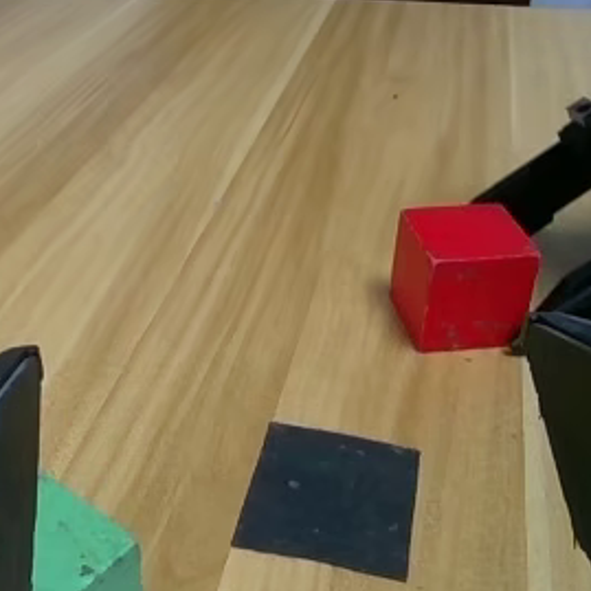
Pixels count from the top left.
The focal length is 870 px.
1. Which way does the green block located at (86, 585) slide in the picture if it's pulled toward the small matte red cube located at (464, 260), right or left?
right
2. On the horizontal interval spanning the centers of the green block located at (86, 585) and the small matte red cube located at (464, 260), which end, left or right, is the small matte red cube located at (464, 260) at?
right
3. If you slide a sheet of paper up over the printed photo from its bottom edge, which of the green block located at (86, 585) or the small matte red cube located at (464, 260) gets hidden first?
the green block
